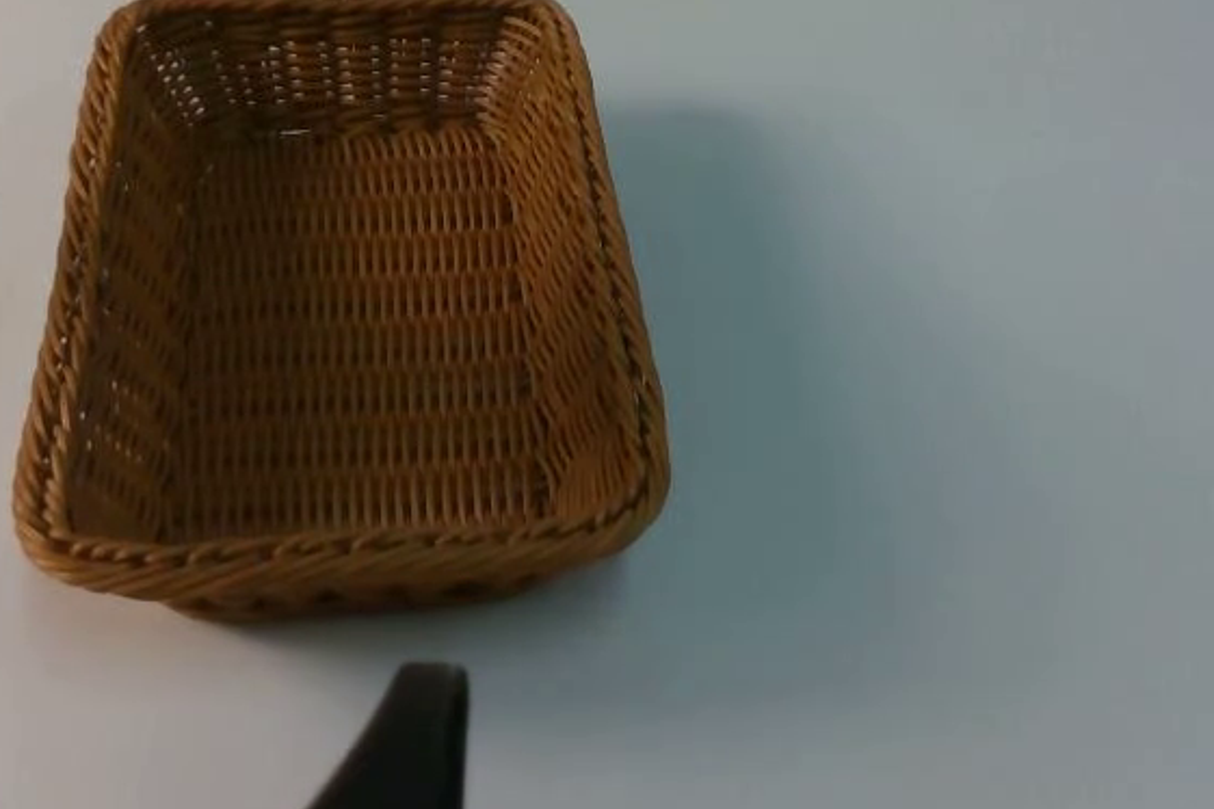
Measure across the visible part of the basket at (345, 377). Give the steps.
Actual span ≈ 19.3 cm
Edges: (47, 307), (636, 292)
Span in the image = √((636 - 47)² + (307 - 292)²) = 589 px
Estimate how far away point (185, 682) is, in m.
0.425
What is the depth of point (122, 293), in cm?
46.2
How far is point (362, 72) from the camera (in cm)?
57.0
